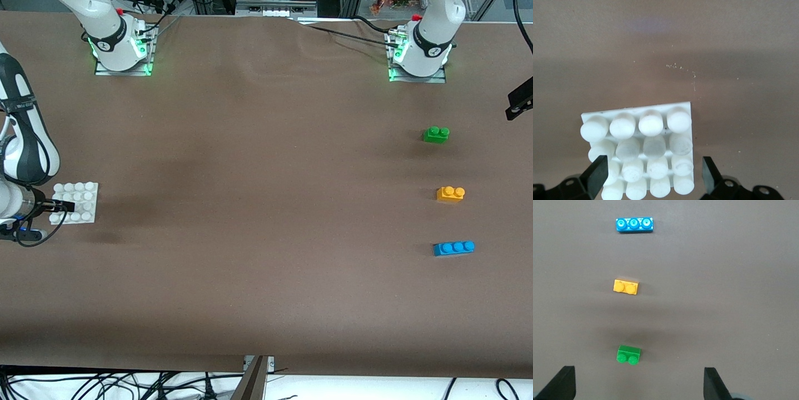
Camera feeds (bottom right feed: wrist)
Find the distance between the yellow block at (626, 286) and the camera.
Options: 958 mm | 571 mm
571 mm
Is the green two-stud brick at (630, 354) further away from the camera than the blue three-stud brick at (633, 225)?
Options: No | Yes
Yes
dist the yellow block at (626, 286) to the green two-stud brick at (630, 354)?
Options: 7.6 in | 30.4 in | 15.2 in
7.6 in
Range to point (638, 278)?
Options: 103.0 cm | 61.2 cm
61.2 cm
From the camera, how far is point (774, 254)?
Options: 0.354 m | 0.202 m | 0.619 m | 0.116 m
0.619 m
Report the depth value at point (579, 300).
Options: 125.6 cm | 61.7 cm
61.7 cm
